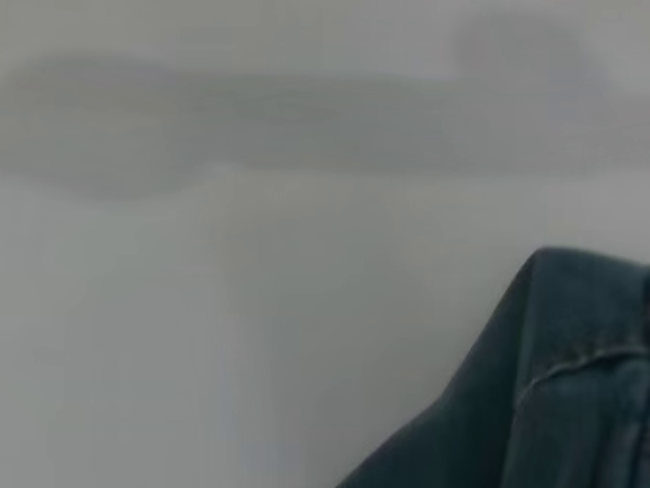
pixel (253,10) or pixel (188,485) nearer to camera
pixel (188,485)

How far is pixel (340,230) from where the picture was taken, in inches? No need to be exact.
18

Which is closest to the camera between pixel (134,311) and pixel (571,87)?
pixel (134,311)

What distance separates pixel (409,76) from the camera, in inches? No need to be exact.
20

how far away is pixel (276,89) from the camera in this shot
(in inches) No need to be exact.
20

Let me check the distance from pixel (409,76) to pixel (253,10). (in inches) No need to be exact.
3

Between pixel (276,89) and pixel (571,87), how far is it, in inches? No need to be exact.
5

